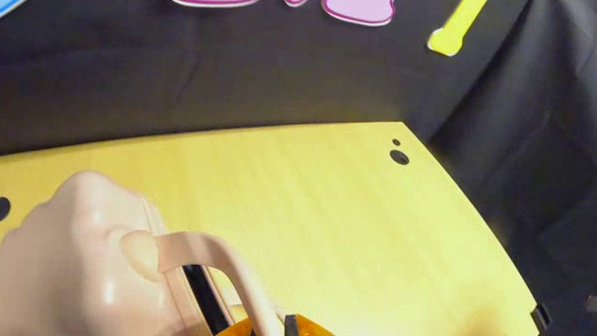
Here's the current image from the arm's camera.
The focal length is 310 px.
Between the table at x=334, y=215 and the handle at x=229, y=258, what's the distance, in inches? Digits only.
16.8
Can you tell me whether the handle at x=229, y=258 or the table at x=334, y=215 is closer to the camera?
handle
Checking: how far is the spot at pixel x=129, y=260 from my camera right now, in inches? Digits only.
4.8
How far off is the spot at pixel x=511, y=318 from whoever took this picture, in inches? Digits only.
18.2
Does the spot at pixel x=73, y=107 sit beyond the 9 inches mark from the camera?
yes
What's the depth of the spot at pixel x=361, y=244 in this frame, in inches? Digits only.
19.9
